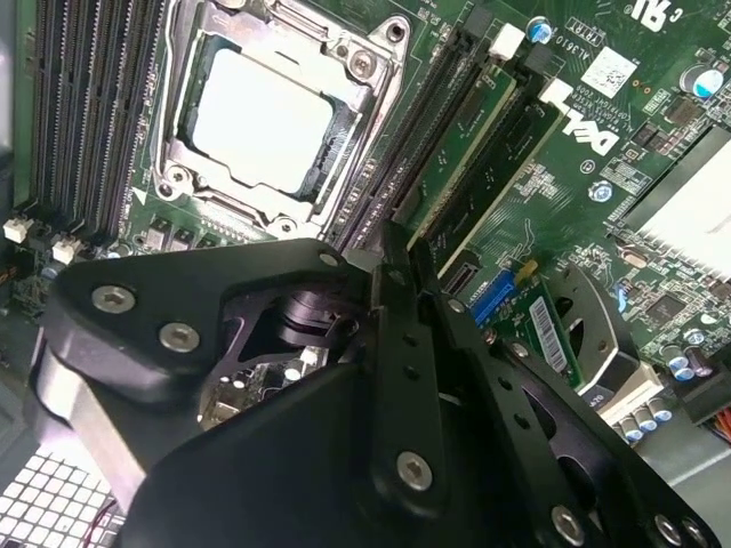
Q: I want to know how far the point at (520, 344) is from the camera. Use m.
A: Somewhere near 0.127 m.
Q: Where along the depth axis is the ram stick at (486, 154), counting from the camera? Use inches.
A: 6.3 in or so.
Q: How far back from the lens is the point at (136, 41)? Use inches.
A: It's roughly 6.0 in from the lens.
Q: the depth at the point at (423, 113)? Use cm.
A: Close to 15.7 cm.
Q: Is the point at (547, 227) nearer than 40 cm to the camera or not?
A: yes
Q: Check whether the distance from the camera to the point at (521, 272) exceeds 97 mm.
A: yes
